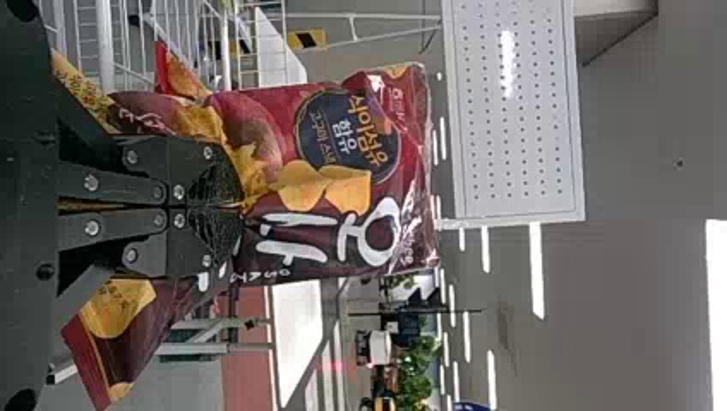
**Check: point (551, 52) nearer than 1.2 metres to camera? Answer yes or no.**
Yes

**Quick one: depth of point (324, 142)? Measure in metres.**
Roughly 0.206 metres from the viewpoint.

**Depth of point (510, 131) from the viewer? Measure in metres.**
Estimated at 0.575 metres.

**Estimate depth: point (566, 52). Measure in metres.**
Estimated at 0.573 metres.

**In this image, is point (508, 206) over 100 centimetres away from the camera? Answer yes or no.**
No

